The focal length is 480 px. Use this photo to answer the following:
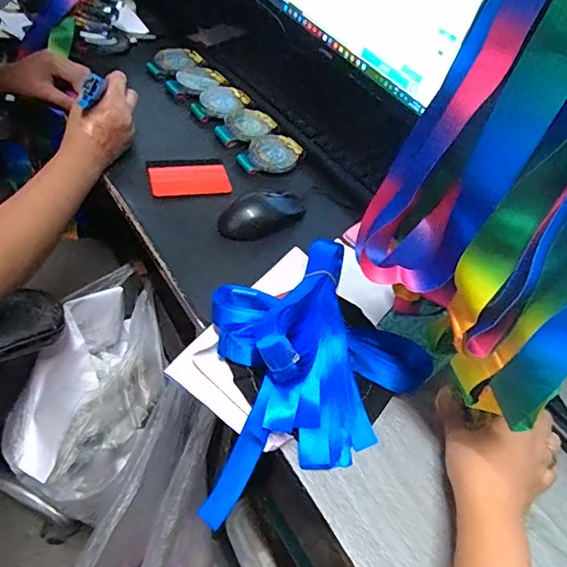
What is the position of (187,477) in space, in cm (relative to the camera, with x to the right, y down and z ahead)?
(-11.5, 23.2, 57.4)

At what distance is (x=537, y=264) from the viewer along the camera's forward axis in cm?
28.0

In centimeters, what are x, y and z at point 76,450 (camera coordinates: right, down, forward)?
(-25.3, 20.4, 58.9)

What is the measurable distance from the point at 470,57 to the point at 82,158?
17.22 inches

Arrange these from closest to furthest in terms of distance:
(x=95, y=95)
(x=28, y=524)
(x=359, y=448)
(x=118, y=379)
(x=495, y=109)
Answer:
(x=495, y=109) < (x=359, y=448) < (x=95, y=95) < (x=118, y=379) < (x=28, y=524)

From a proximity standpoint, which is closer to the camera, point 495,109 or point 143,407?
point 495,109

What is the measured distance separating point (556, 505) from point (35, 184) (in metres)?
0.594

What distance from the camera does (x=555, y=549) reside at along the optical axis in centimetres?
39.8

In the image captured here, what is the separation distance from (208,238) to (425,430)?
31.8 cm

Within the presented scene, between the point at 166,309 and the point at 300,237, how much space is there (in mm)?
232

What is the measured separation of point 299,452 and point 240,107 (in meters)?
0.522

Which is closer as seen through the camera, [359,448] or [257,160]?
[359,448]

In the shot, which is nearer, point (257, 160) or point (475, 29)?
point (475, 29)

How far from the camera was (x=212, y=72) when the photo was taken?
30.72 inches

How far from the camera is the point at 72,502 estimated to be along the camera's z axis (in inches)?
24.05

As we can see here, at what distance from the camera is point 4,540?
905 millimetres

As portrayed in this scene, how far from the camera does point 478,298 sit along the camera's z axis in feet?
1.018

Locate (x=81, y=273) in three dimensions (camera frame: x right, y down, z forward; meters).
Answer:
(-0.320, -0.016, 0.763)

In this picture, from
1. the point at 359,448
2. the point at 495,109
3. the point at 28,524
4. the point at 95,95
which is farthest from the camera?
the point at 28,524

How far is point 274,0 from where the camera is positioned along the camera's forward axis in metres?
0.821

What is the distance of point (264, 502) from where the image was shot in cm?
73.1

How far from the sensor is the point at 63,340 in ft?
2.031

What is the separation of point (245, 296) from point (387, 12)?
448 millimetres
